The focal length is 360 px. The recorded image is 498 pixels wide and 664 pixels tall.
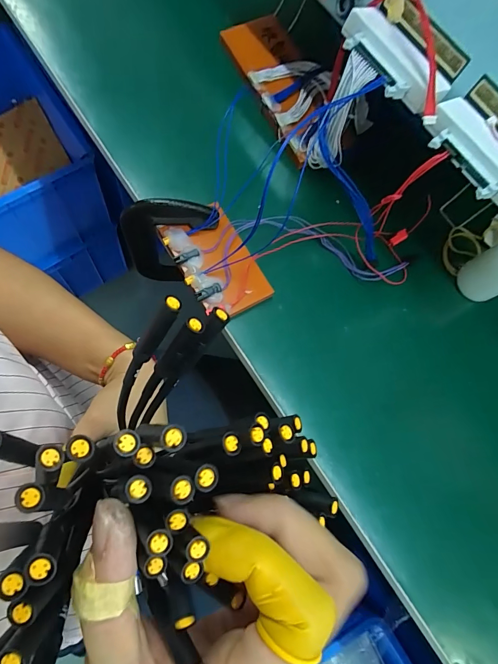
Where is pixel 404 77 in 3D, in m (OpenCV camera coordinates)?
(0.116, -0.192, 0.340)

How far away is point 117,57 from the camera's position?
62.3cm

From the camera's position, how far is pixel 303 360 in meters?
0.909

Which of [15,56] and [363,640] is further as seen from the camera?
[15,56]

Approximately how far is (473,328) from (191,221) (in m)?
0.632

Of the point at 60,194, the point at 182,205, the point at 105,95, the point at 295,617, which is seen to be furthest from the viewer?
the point at 60,194

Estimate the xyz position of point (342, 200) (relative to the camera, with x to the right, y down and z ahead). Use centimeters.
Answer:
(9.5, -13.5, 44.3)

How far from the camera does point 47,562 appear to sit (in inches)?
3.31

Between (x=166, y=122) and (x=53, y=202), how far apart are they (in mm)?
287

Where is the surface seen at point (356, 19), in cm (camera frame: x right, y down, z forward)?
(8.1, -24.6, 35.5)

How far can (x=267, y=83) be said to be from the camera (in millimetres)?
474

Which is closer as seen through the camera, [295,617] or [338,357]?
[295,617]

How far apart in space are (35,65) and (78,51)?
32.4 cm

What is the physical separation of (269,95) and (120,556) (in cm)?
49.0

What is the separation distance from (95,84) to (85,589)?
762mm

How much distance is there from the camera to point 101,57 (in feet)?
2.011

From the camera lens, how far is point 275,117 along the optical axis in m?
0.456

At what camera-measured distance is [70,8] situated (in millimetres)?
558

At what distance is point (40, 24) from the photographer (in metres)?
0.570

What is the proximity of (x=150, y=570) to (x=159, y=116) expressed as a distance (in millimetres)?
786

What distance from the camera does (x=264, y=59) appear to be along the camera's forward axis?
479 mm

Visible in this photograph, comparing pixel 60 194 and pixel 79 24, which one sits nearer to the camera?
pixel 79 24

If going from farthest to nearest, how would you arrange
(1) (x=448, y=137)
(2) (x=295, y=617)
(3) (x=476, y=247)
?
(3) (x=476, y=247) > (1) (x=448, y=137) > (2) (x=295, y=617)
